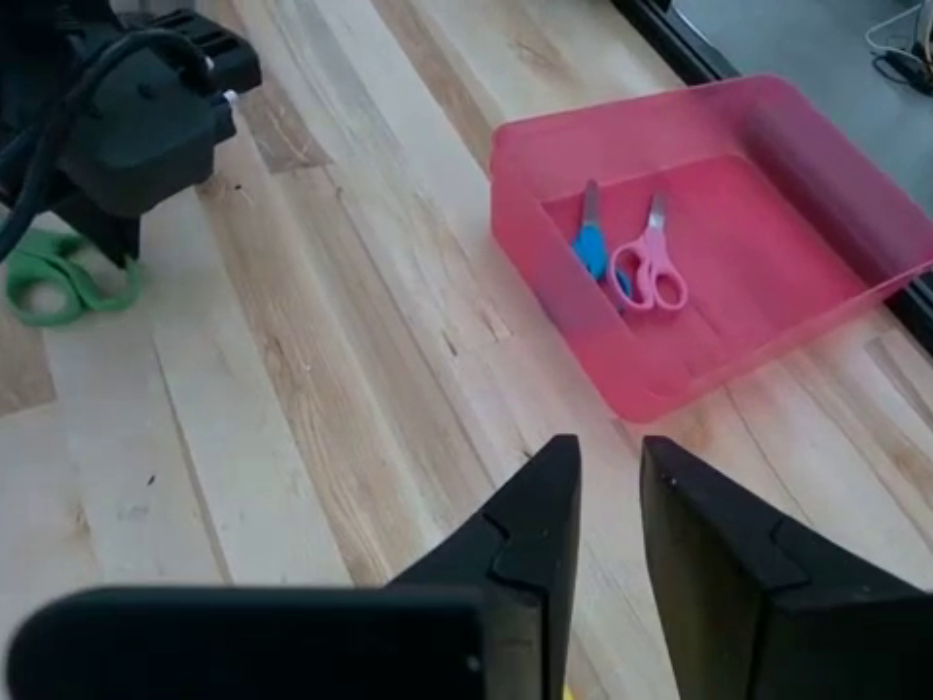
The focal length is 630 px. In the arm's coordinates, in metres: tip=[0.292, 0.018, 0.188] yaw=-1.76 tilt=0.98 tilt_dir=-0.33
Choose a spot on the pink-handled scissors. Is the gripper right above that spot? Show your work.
Pink-handled scissors: at (659, 275)
Spot straight below the gripper: (475, 659)
Gap right in the picture ≈ 0.102 m
Gap up in the picture ≈ 0.230 m
Picture right, in the arm's axes = (cos(yaw), sin(yaw)) = (cos(-1.76), sin(-1.76)) = (-0.188, -0.982)
Picture up, in the arm's axes = (-sin(yaw), cos(yaw)) = (0.982, -0.188)
Move = gap right * picture right + gap up * picture up = 0.102 * (-0.188, -0.982) + 0.230 * (0.982, -0.188) = (0.207, -0.143) m
Goal = tip + move = (0.292, 0.018) + (0.207, -0.143) = (0.499, -0.125) m
Length of the move = sqrt(0.207^2 + (-0.143)^2) = 0.252 m
Lined up (within 0.02 m)? 0.252 >= 0.02, so no
